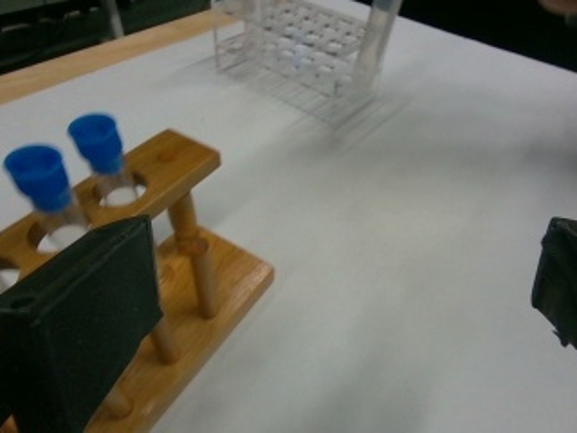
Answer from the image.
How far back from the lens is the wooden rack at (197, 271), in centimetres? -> About 17.9 centimetres.
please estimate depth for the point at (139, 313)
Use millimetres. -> About 80 millimetres.
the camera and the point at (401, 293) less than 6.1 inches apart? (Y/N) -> N.
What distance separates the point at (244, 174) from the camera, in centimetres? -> About 31.6 centimetres.
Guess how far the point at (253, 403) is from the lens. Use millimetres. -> About 195 millimetres.
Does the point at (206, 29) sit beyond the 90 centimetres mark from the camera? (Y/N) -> N.
